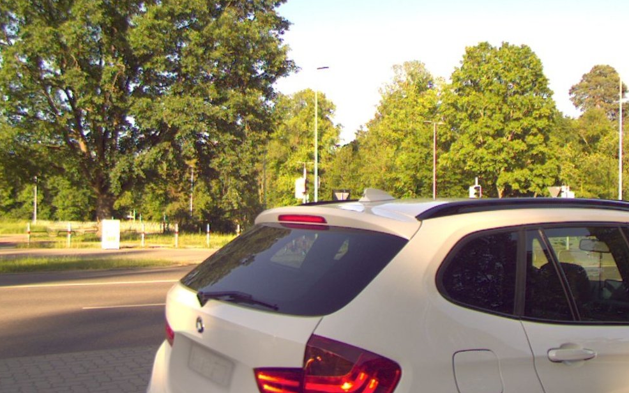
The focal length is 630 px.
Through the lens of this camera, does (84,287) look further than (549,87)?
No

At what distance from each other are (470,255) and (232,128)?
3547 centimetres

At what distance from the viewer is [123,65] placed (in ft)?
116

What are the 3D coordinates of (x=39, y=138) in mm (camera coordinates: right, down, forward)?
(-15684, -3122, 35474)

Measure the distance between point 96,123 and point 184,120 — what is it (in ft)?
23.2

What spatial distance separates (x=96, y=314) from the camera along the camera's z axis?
8320 millimetres

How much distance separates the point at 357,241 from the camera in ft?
7.15

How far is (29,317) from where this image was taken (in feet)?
26.1

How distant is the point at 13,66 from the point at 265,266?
3192cm

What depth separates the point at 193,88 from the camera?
3351 centimetres

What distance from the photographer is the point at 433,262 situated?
7.14ft

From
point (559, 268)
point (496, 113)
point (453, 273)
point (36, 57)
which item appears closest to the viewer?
point (453, 273)

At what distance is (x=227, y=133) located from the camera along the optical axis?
32.1 m

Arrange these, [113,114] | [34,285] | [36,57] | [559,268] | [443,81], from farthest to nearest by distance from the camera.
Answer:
1. [443,81]
2. [113,114]
3. [36,57]
4. [34,285]
5. [559,268]

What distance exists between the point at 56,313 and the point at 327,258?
717 centimetres

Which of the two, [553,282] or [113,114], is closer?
[553,282]

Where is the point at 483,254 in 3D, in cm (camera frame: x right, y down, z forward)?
(61, 20, 230)

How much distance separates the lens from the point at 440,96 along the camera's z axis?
7246cm

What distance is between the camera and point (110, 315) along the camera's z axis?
8.22 meters

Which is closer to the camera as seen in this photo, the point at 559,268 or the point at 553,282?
the point at 553,282

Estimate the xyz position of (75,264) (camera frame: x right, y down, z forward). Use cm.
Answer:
(-638, 174, 1661)

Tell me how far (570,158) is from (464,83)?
17808mm

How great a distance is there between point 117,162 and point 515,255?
114 feet
